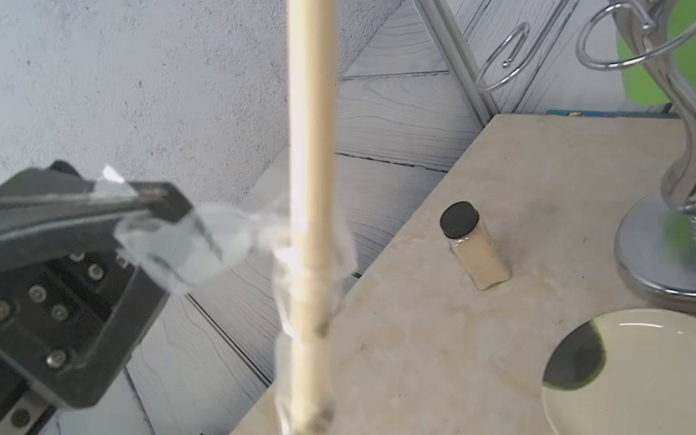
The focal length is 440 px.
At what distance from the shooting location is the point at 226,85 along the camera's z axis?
0.601 metres

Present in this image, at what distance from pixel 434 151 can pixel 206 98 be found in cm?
39.7

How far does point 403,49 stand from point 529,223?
1.058 feet

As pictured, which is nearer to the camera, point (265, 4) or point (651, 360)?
point (651, 360)

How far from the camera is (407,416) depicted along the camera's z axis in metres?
0.506

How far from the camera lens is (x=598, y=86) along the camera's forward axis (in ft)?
2.120

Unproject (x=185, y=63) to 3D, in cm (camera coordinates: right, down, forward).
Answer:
(-21.0, -18.0, 56.9)

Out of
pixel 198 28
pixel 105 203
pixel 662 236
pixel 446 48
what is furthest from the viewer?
pixel 446 48

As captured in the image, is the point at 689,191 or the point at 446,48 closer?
the point at 689,191

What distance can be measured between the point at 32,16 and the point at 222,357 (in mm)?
481

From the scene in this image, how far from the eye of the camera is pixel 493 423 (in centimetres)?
44.8

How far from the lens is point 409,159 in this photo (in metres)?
0.776

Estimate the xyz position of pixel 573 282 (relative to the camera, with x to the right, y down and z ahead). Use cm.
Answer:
(24.4, 6.9, 50.2)

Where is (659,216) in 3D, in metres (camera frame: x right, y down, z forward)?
(0.310, 0.002, 0.475)

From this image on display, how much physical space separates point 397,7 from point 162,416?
68.7 centimetres

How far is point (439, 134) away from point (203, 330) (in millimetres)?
498

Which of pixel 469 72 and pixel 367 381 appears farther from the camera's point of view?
pixel 469 72

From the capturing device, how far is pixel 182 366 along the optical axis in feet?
2.113

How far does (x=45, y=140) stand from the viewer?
507 millimetres

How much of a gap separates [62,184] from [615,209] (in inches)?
22.22

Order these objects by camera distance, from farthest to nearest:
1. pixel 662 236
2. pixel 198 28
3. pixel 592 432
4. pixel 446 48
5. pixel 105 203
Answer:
pixel 446 48
pixel 198 28
pixel 662 236
pixel 592 432
pixel 105 203

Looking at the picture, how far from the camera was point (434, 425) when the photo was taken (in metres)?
0.480

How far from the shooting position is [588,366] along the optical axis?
42.5 centimetres
